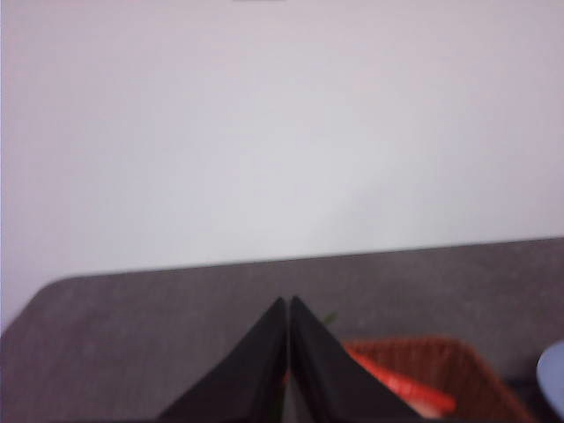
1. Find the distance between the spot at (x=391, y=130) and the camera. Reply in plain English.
The spot at (x=391, y=130) has a depth from the camera of 724 mm.
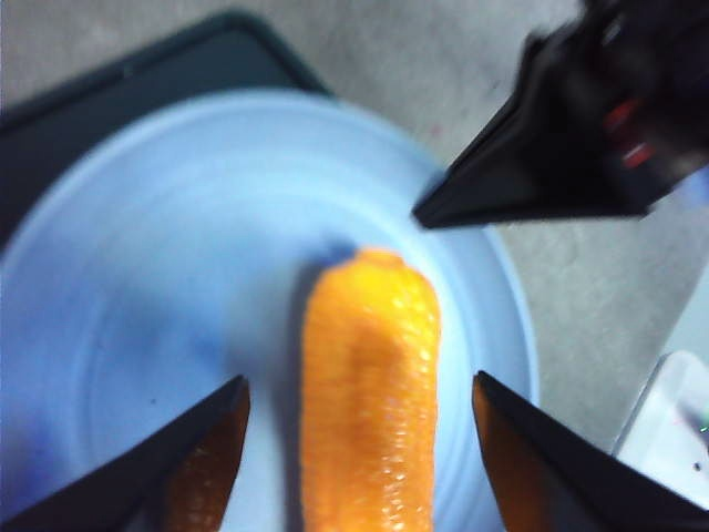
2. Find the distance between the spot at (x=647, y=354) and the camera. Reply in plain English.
The spot at (x=647, y=354) has a depth from the camera of 397 mm.
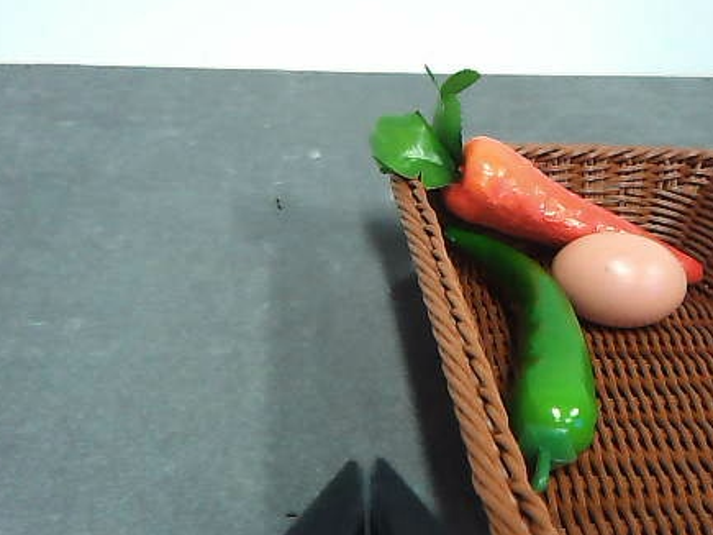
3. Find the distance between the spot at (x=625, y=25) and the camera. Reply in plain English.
The spot at (x=625, y=25) has a depth from the camera of 732 mm.
